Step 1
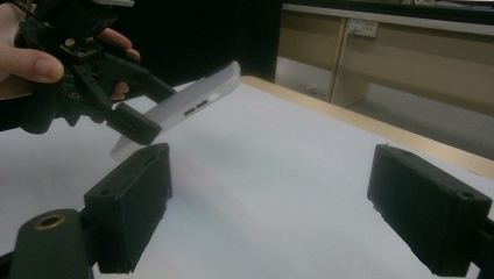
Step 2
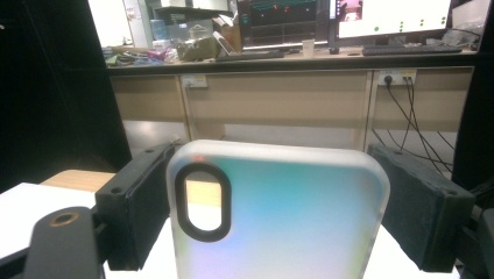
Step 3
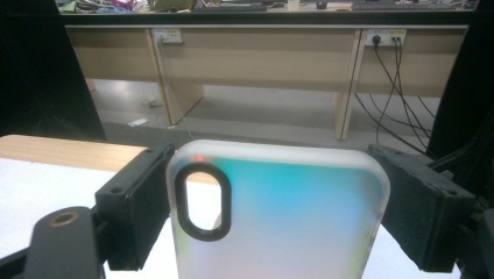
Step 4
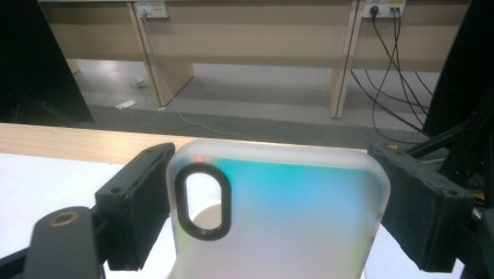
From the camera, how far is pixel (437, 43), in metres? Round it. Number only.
1.2
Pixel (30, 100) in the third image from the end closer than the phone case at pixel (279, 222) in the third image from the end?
no
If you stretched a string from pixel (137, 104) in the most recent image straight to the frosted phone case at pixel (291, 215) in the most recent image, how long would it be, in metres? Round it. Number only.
1.9
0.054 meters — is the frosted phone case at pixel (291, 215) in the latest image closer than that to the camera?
no
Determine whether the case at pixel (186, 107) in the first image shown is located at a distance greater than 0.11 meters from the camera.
yes
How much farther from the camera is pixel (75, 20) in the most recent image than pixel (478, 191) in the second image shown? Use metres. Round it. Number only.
0.5
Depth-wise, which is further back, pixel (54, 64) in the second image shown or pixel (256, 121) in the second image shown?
pixel (256, 121) in the second image shown
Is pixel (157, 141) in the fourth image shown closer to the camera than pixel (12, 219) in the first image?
no
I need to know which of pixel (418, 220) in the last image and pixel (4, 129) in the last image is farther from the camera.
pixel (4, 129) in the last image
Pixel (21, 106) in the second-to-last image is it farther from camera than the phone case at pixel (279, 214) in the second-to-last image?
yes
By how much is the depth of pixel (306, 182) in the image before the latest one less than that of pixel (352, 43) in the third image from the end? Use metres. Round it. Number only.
1.6
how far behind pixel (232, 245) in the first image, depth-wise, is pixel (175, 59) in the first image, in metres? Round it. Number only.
1.1
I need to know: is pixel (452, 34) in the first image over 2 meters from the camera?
no
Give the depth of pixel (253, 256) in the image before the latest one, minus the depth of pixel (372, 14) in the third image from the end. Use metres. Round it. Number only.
-1.5
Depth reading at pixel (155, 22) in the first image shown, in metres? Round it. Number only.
1.2
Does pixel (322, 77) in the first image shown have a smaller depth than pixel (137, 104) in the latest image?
no
